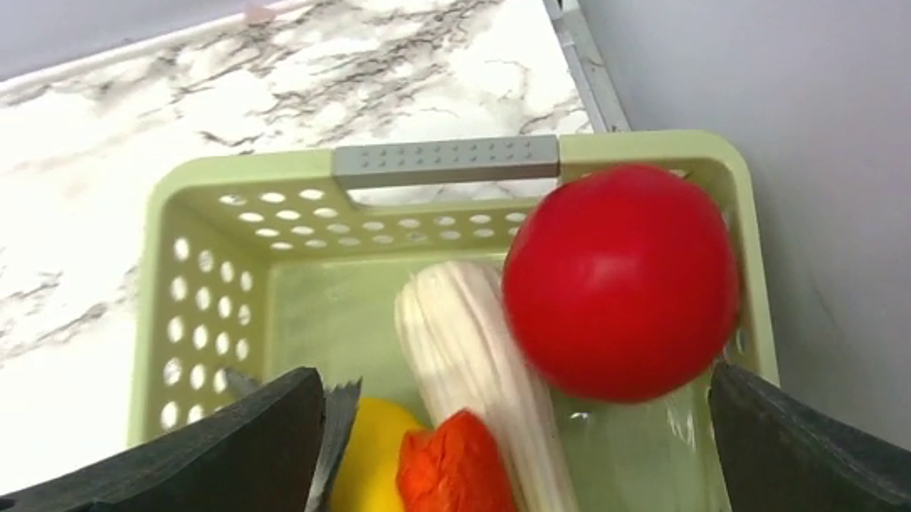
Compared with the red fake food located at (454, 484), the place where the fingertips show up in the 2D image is higher.
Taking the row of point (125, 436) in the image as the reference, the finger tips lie above it.
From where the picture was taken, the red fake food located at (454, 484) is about 0.199 meters away.
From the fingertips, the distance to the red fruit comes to 0.058 meters.
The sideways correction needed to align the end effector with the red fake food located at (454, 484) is 0.020 meters to the left.
